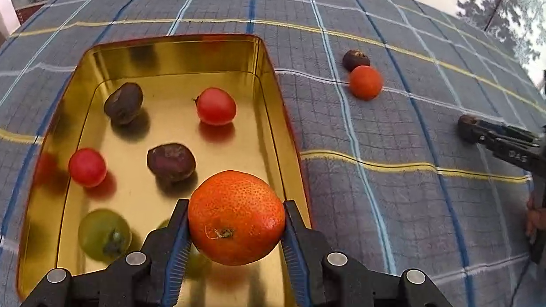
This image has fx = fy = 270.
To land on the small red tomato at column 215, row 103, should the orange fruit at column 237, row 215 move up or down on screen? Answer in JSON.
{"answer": "up"}
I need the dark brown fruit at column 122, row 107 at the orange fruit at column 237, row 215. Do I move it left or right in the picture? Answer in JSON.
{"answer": "right"}
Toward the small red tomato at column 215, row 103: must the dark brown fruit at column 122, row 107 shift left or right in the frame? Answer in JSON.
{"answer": "right"}
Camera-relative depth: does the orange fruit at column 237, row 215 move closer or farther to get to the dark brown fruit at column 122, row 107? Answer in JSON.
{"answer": "farther"}
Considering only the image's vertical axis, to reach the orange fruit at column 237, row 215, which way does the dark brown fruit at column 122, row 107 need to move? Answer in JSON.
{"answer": "down"}
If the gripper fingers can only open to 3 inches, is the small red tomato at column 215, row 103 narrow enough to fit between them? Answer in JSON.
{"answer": true}
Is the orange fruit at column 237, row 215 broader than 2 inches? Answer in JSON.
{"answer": false}
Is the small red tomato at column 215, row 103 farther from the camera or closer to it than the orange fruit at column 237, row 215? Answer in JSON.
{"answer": "farther"}
